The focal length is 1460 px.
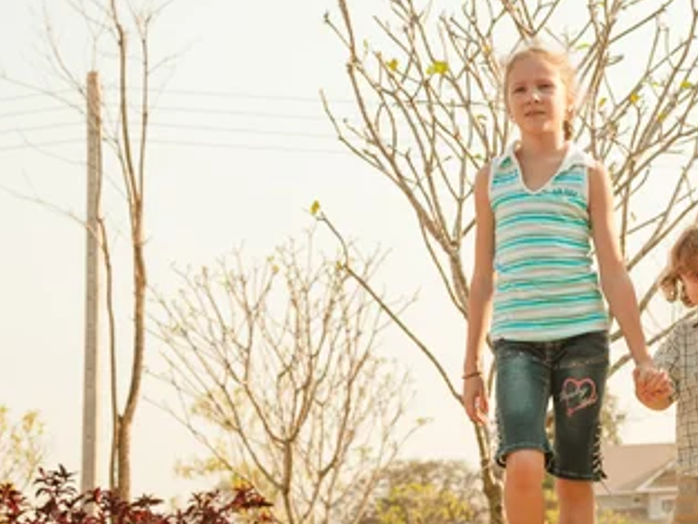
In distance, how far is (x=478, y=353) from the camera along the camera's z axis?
4825 mm

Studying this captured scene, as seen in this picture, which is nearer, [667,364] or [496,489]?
[667,364]

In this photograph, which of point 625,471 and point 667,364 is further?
point 625,471

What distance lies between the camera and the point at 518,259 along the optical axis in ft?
15.7

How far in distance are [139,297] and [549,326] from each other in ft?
24.5

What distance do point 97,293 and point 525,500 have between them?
12843mm

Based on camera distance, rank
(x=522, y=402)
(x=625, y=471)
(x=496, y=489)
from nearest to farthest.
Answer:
(x=522, y=402), (x=496, y=489), (x=625, y=471)

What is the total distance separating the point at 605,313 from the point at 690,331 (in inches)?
20.7

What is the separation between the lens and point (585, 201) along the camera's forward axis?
4.79m

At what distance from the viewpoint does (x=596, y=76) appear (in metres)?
9.96

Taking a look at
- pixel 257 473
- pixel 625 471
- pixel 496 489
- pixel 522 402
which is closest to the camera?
pixel 522 402

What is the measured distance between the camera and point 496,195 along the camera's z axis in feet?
16.2

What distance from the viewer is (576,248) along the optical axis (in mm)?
4749

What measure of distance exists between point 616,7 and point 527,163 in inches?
206

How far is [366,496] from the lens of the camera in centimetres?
2422

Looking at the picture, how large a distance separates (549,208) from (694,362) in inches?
30.0

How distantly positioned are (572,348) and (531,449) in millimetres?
353

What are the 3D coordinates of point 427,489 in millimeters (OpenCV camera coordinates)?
(1663, 4851, 31002)

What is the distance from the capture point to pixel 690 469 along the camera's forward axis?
4866 mm

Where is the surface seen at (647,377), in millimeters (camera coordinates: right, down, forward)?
(953, 370, 4599)

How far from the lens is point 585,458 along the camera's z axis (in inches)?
183

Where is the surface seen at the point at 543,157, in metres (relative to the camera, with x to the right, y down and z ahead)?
(0.66, -0.36, 4.92)

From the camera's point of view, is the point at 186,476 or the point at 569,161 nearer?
the point at 569,161
